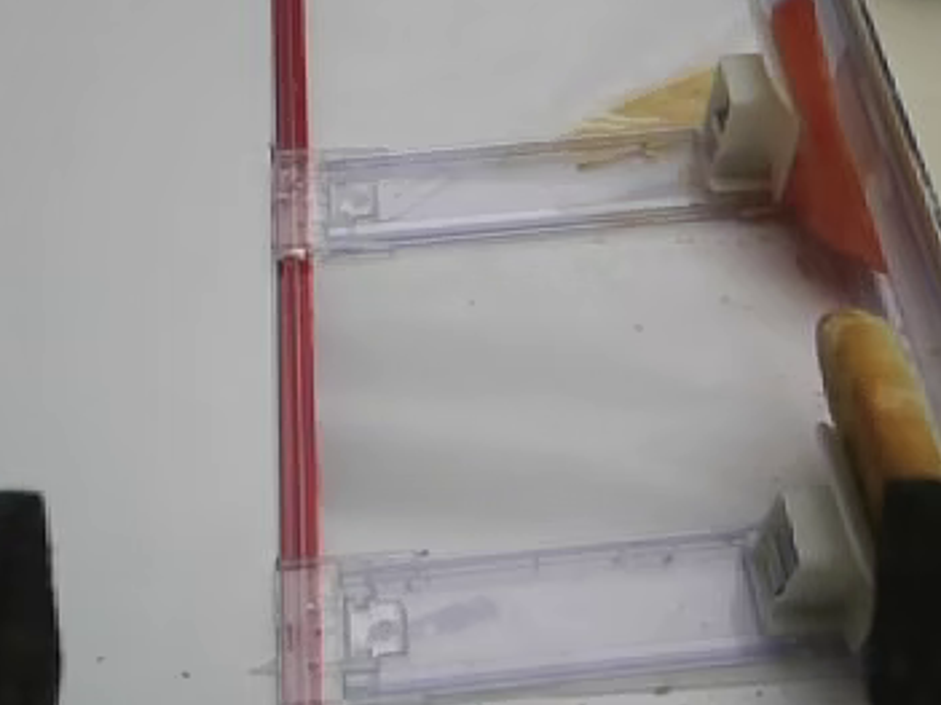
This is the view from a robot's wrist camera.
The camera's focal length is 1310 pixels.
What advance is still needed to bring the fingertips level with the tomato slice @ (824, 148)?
9.7 in.
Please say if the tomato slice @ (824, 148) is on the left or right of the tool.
Right.
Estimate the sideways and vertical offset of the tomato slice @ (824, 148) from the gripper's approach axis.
Right by 4.1 in, then down by 1.2 in.
